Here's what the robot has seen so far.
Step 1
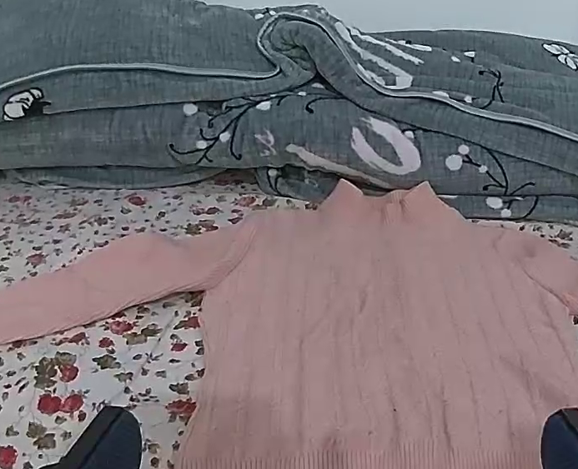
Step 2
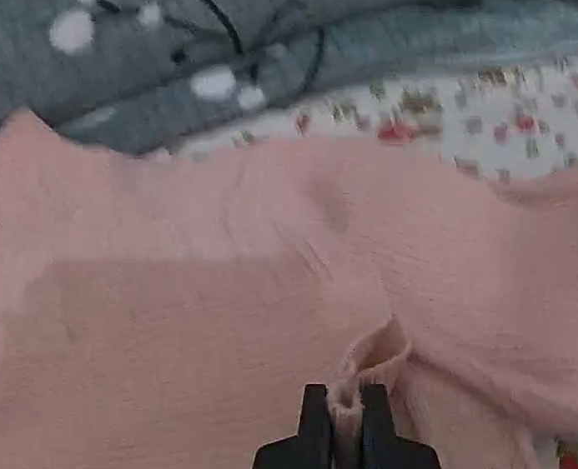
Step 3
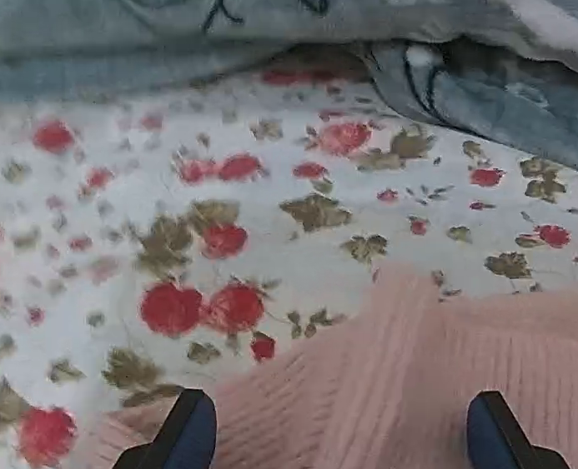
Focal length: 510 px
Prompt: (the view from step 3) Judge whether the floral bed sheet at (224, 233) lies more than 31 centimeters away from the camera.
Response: No.

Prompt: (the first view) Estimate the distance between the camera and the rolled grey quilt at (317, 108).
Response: 65.8 centimeters.

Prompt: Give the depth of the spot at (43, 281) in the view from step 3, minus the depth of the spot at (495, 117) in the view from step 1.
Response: -45.0 centimeters.

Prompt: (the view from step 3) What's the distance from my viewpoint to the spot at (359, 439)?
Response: 10.5 centimeters.

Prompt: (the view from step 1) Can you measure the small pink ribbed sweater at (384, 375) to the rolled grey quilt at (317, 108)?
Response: 38.5 centimeters.

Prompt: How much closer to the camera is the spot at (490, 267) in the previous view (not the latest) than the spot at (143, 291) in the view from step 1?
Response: 34.7 centimeters.

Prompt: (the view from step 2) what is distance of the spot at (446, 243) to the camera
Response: 17.2 centimeters.

